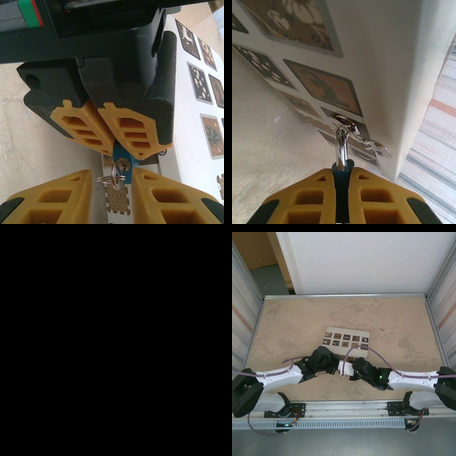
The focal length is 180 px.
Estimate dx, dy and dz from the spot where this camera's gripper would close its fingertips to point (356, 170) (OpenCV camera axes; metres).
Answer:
(0.007, -0.006, -0.007)

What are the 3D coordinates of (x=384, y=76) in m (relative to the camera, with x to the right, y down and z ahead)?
(0.011, -0.010, 0.050)

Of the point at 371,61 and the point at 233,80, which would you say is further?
the point at 233,80

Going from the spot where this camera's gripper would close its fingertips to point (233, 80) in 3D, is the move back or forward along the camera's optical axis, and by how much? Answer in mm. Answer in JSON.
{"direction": "forward", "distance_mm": 19}

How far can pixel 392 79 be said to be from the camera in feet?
0.16

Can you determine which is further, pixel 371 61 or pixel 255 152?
pixel 255 152

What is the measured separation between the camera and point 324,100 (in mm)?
88

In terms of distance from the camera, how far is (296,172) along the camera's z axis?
0.778 feet

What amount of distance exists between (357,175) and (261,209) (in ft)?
0.14

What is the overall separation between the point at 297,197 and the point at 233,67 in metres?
0.09

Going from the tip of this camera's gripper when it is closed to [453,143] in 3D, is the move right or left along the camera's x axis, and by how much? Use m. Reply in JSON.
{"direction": "right", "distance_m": 0.382}

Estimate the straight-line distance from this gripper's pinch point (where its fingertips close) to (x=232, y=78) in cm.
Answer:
9.0

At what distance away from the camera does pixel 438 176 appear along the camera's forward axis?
62.4cm

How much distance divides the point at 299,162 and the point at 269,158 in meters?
0.06

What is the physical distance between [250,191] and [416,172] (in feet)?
1.97

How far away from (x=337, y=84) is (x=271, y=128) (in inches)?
4.59

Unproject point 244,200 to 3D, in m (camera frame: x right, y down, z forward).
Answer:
(-0.100, 0.089, 0.180)

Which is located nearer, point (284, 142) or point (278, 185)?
point (284, 142)

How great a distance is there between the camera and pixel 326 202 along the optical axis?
0.201 ft

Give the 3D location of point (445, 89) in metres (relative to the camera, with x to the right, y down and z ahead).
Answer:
(0.386, -0.085, 0.698)

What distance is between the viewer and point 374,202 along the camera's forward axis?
6.1cm

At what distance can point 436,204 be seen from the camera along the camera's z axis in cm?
60.2

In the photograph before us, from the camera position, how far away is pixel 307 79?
77 millimetres

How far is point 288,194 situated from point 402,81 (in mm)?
56

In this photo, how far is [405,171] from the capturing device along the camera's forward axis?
2.160 feet

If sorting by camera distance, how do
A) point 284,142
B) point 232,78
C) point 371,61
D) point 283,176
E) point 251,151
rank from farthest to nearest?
1. point 283,176
2. point 284,142
3. point 251,151
4. point 232,78
5. point 371,61

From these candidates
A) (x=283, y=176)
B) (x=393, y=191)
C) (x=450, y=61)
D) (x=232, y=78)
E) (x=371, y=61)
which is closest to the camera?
(x=371, y=61)
